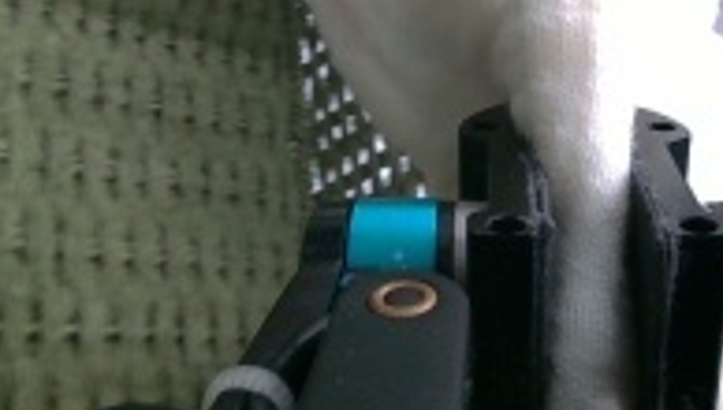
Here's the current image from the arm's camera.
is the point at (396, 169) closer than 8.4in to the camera No
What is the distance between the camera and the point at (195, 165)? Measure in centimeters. 27.2cm from the camera.
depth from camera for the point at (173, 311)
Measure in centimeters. Its depth is about 24.8cm.
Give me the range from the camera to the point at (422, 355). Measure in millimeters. I'd estimate 65mm.
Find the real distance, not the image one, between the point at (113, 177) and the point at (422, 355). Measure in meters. Looks like 0.204m.
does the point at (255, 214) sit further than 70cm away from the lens No
